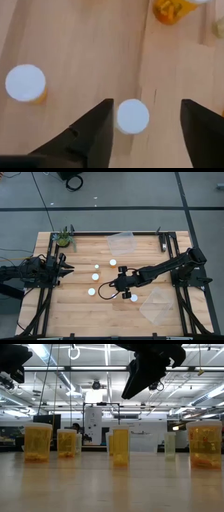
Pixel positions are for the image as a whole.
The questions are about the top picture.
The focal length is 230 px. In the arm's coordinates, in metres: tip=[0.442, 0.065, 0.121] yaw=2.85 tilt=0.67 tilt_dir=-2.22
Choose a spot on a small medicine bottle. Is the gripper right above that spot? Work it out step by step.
Small medicine bottle: pixel (133, 115)
Going straight down, the gripper lands at: (118, 116)
Error right in the picture ≈ 0.011 m
Error up in the picture ≈ 0.000 m
Picture right, in the arm's axes = (cos(yaw), sin(yaw)) = (cos(2.85), sin(2.85)) = (-0.958, 0.287)
Picture up, in the arm's axes = (-sin(yaw), cos(yaw)) = (-0.287, -0.958)
Move = error right × picture right + error up × picture up = 0.011 × (-0.958, 0.287) + 0.000 × (-0.287, -0.958) = (-0.011, 0.003) m
Goal = tip + move = (0.442, 0.065) + (-0.011, 0.003) = (0.431, 0.068) m
Distance to move = √((-0.011)² + 0.003²) = 0.011 m
Lined up (within 0.02 m)? 0.011 < 0.02, so yes
